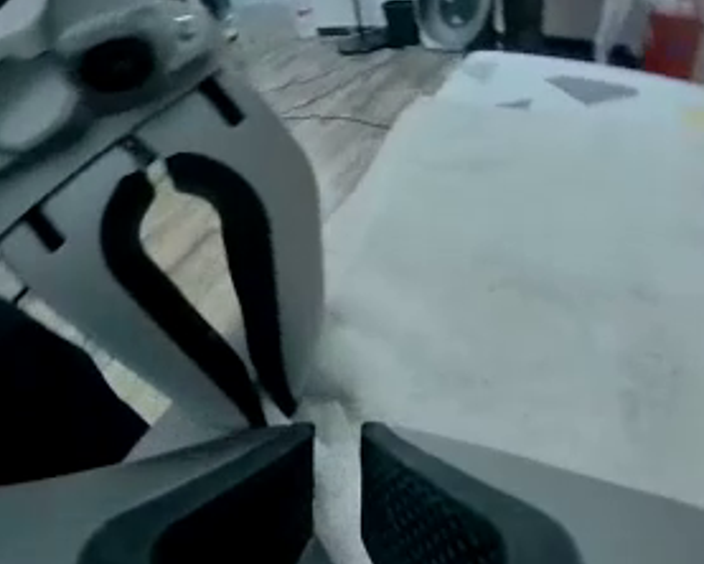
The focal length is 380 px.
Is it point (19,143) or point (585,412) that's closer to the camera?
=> Point (19,143)
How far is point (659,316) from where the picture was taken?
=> 14.3 centimetres
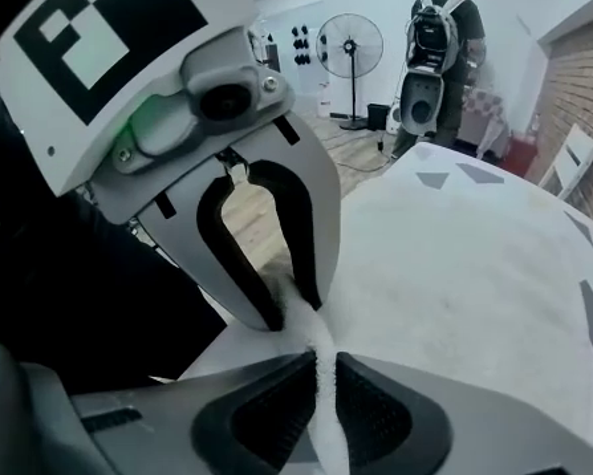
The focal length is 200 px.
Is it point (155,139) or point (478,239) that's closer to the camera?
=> Point (155,139)
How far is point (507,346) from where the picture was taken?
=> 8.3 centimetres
